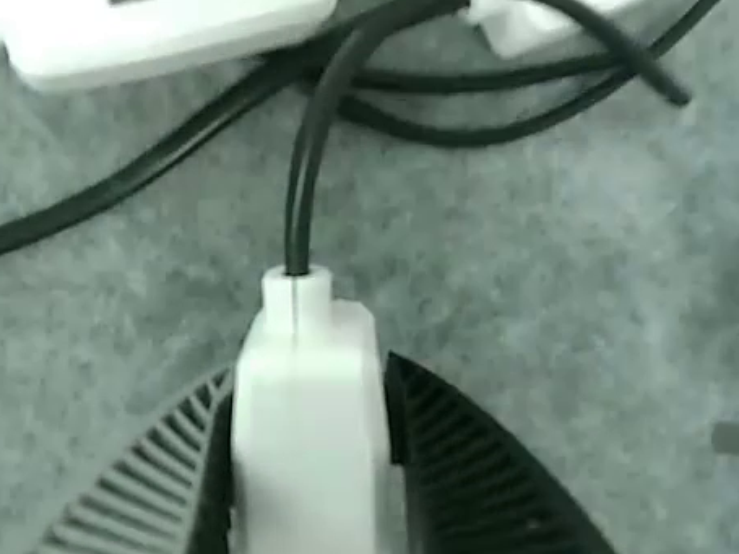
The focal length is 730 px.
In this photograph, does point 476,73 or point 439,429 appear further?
point 476,73

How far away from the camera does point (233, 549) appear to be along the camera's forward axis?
9.9 cm

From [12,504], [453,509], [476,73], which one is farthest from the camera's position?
[476,73]

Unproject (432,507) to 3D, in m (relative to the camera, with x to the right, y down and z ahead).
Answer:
(0.007, 0.027, 0.087)

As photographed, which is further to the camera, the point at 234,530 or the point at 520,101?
the point at 520,101

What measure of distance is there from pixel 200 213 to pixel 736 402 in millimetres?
124

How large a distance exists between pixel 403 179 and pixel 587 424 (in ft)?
0.212

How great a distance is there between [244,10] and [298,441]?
0.208ft

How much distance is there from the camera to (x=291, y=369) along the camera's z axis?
98 mm

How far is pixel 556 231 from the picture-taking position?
6.17 inches

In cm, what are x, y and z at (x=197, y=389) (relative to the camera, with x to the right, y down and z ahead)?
(-2.6, 1.7, 10.9)

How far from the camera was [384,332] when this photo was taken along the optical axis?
0.146m

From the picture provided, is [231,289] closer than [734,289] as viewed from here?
Yes

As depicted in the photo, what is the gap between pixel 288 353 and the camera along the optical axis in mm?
100

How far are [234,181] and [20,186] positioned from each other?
38 mm

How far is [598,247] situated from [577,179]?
1.5cm

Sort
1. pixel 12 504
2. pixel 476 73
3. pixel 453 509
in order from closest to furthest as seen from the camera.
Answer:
pixel 453 509 → pixel 12 504 → pixel 476 73

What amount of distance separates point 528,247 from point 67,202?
3.59 inches

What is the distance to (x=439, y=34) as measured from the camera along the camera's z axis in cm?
15.1

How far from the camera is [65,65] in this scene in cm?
10.3

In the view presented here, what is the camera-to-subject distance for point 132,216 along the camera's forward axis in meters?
0.133

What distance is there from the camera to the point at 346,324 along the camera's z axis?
0.108 meters

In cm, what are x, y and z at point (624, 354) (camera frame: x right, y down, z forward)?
(5.5, 1.7, 16.0)
